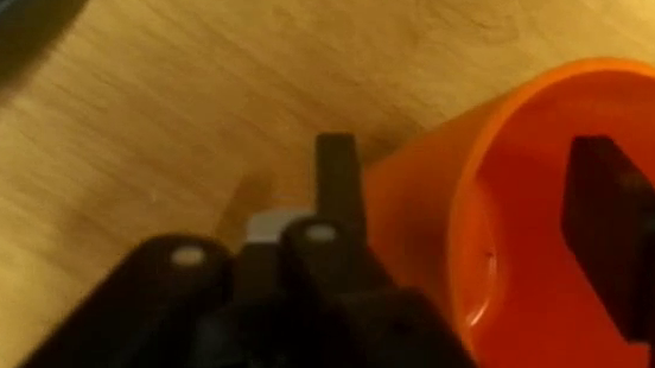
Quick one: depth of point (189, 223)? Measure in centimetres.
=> Close to 21.6 cm.
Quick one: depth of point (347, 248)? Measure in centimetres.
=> Close to 12.3 cm.
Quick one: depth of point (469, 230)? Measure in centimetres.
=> Close to 24.3 cm.
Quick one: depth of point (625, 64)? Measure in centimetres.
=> Close to 16.3 cm.
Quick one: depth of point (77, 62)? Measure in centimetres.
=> Close to 20.7 cm.
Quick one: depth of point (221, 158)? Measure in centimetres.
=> Close to 22.0 cm.
